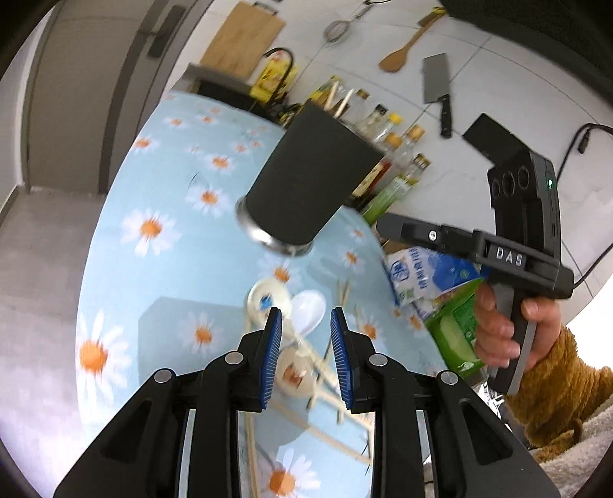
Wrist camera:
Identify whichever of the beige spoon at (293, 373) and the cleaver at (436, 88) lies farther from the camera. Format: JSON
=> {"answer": "cleaver"}
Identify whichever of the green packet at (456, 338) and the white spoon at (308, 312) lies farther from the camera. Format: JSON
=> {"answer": "green packet"}
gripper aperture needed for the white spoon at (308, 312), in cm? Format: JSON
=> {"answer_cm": 3.1}
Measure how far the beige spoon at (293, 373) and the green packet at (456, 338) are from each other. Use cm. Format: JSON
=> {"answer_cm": 31.5}
